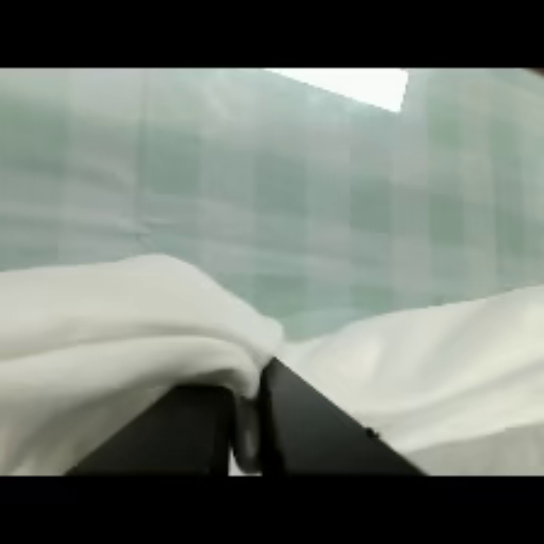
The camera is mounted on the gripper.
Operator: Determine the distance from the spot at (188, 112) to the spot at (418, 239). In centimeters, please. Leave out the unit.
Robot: 19.5
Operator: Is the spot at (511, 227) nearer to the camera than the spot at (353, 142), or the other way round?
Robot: spot at (353, 142)
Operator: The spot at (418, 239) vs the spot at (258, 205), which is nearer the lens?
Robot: spot at (258, 205)
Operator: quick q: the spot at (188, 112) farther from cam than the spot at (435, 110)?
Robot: no
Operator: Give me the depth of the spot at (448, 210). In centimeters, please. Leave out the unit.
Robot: 45.0
